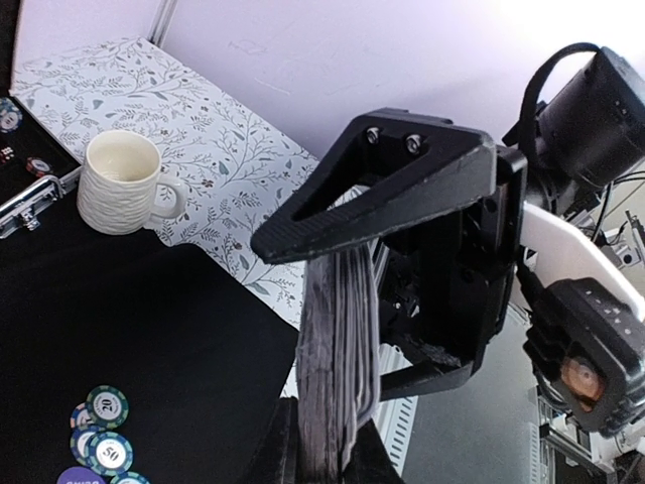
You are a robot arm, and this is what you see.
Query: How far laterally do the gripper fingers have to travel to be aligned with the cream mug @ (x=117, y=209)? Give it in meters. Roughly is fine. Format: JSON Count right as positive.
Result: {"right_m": -0.22}
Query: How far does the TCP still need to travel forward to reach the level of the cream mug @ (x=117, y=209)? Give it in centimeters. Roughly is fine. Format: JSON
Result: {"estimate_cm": 24}
